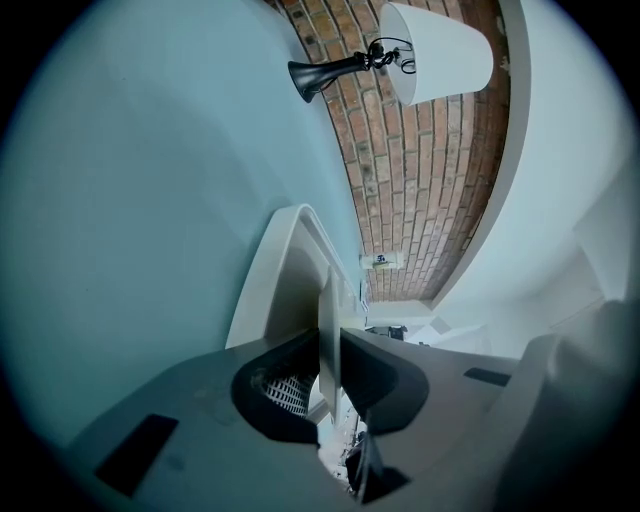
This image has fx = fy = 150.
- How far is point (x=266, y=261) from me, looking through this camera?
- 3.9 inches
- From this vantage point, how far off is point (x=243, y=189)?
- 4.1 inches
- Distance of point (x=266, y=261) relative to point (x=336, y=201)?
- 12.6 inches
